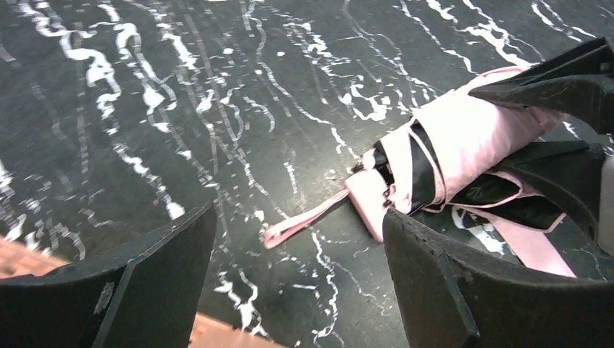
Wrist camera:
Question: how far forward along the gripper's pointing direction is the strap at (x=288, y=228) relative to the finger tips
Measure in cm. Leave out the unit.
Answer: 4.8

